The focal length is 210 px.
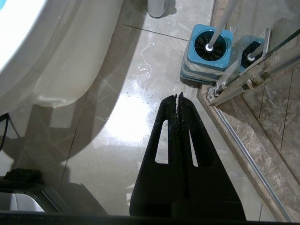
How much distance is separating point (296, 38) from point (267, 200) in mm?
500

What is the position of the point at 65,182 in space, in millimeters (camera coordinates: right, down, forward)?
(-250, 206, 609)

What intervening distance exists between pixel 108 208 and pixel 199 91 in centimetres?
44.0

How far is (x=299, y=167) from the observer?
0.61m

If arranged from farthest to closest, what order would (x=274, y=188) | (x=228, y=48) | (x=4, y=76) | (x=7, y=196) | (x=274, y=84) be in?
(x=274, y=84) → (x=274, y=188) → (x=228, y=48) → (x=7, y=196) → (x=4, y=76)

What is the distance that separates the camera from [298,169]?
606 mm

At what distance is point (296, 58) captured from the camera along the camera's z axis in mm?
255

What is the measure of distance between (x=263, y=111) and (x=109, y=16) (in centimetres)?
54.3

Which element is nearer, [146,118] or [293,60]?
[293,60]

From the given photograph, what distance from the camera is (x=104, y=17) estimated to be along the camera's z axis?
56.7 cm

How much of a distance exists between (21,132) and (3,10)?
0.47 m

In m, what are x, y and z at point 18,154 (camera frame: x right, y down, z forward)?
(-0.395, 0.127, 0.624)

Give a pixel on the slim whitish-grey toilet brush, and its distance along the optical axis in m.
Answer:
(218,30), 0.427 m

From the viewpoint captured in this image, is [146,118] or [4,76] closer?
[4,76]

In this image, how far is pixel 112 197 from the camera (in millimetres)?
602

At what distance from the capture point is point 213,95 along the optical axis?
59.8 cm

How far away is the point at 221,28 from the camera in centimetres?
41.6

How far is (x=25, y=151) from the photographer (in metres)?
0.62
